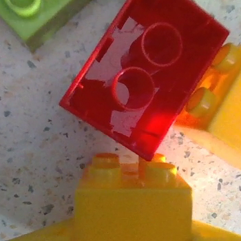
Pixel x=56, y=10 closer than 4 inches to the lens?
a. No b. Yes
b
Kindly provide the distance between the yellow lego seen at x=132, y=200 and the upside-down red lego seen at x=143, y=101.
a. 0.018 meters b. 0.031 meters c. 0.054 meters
b
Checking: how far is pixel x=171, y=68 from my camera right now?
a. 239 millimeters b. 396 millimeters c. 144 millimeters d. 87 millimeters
d
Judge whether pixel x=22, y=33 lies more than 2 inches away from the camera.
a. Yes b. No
a
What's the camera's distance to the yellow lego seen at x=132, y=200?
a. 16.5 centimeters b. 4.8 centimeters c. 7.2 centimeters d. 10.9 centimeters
c
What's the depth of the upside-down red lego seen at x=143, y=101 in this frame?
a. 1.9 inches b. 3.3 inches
b
